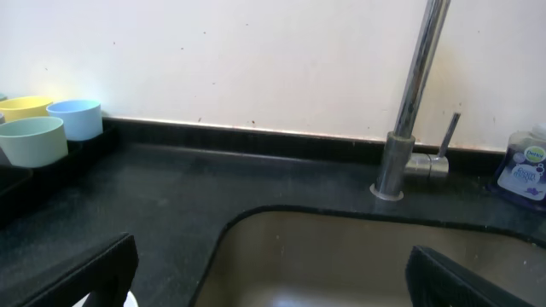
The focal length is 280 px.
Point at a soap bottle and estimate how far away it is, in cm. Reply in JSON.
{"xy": [518, 182], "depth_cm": 40.6}
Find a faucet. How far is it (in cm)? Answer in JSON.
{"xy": [403, 163], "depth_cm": 38.0}
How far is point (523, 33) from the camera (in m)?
0.400
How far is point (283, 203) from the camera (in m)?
0.384
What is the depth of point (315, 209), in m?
0.376
